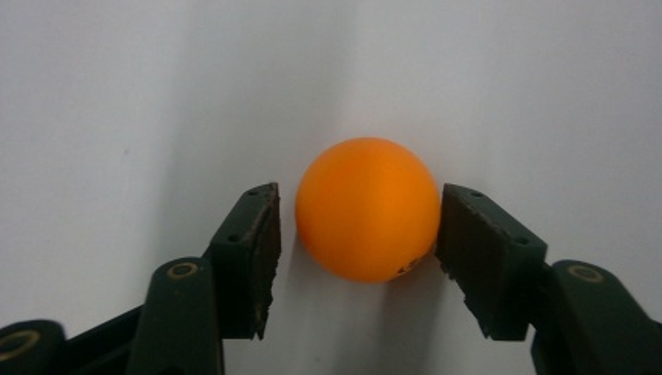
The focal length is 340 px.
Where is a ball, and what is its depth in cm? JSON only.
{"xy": [367, 210], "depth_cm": 7.5}
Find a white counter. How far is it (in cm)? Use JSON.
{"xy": [117, 94], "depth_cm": 13.9}
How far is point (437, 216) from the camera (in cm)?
8.3
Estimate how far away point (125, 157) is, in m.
0.135
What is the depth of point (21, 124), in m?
0.146
